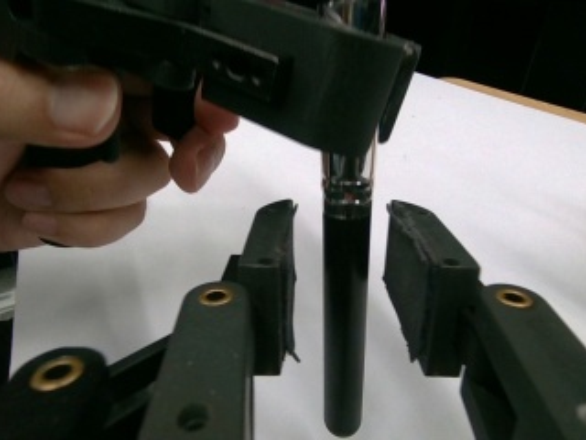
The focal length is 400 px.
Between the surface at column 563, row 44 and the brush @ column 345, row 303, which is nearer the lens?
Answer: the brush @ column 345, row 303
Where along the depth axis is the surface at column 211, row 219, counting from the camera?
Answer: 0.264 m
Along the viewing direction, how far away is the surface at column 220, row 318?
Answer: 0.065 m
